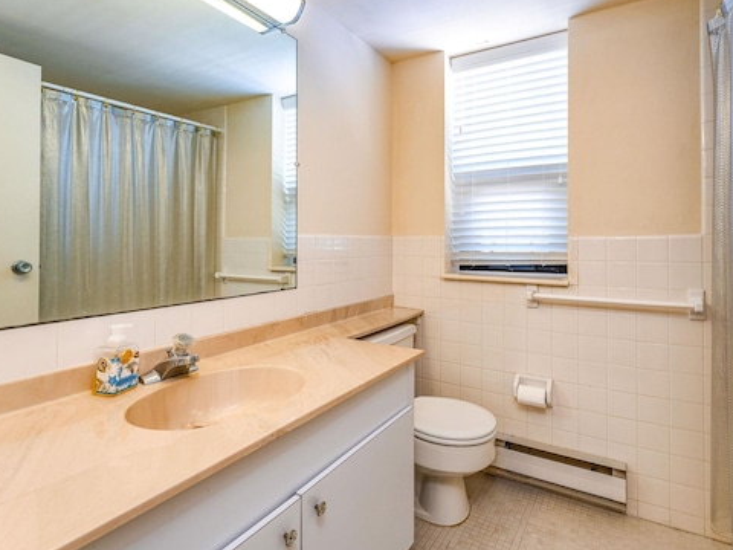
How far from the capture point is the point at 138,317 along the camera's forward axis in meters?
1.20

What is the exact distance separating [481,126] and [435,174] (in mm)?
352

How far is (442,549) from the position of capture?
1.53m

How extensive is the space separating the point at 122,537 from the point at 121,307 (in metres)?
0.69

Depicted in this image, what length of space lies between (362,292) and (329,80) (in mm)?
1035

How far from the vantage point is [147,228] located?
125 cm

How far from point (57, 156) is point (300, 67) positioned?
0.99 metres

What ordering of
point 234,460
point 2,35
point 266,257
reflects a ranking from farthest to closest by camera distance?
point 266,257
point 2,35
point 234,460

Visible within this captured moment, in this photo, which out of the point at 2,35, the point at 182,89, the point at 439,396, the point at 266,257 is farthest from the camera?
the point at 439,396

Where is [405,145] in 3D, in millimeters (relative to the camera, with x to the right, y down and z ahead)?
(234, -745, 2218)

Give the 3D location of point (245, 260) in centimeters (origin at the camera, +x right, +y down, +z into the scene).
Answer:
(-45, -6, 153)

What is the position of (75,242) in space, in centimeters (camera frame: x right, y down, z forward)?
(-76, -9, 109)

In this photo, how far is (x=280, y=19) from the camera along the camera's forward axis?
1436 mm

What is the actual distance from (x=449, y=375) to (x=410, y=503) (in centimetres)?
85

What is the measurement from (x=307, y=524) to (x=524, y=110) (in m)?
1.96

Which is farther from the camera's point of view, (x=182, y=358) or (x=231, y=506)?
(x=182, y=358)

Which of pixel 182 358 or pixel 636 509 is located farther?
pixel 636 509

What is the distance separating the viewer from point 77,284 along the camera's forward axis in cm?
109

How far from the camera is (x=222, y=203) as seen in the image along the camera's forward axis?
1.47 meters

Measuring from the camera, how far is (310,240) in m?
1.76

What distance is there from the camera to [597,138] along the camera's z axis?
65.2 inches

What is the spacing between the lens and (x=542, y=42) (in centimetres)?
185

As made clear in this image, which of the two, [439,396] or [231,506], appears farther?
[439,396]
